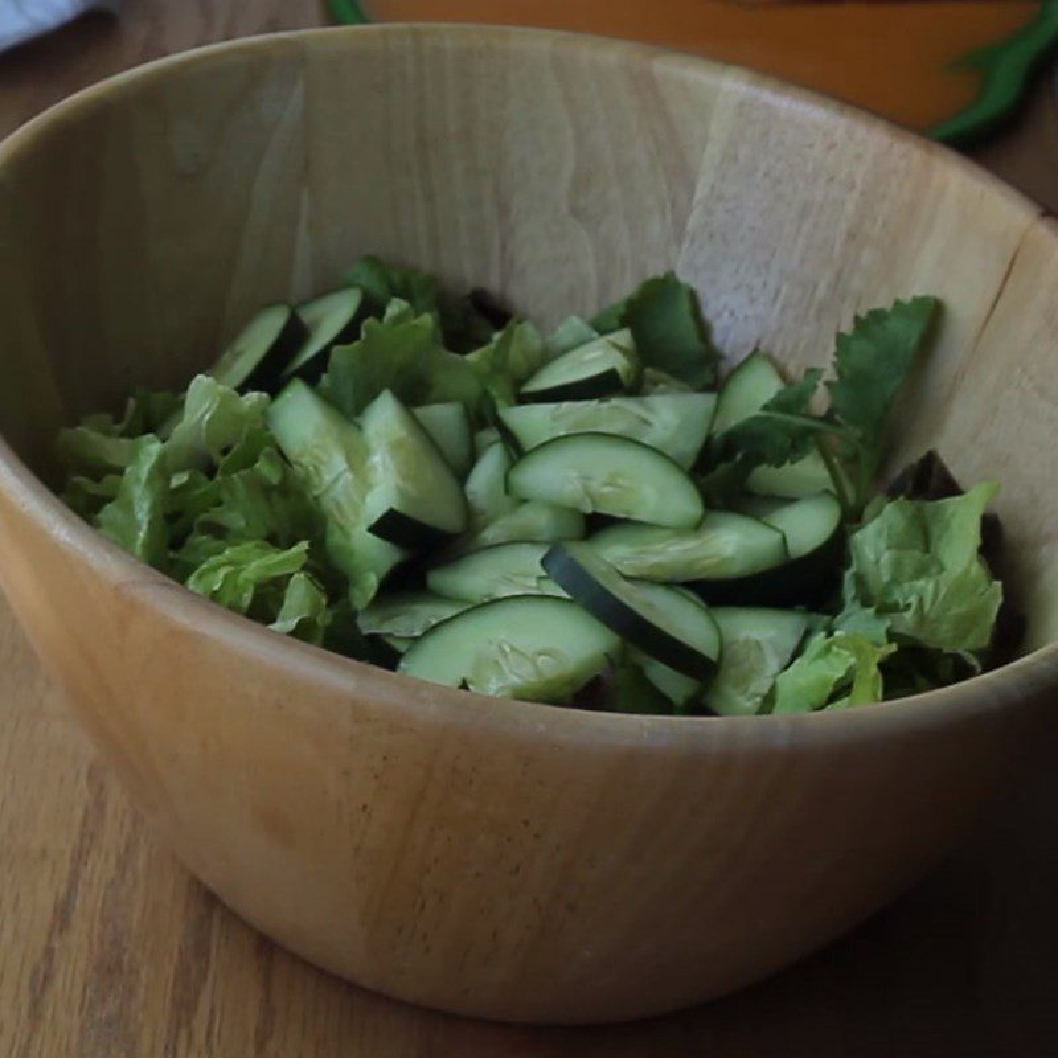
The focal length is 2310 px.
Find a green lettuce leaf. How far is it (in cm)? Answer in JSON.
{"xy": [927, 571], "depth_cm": 54.1}
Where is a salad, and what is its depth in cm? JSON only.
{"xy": [561, 501], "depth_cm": 56.3}
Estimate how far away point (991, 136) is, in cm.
76.8
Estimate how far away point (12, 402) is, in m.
0.524
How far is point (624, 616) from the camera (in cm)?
50.2
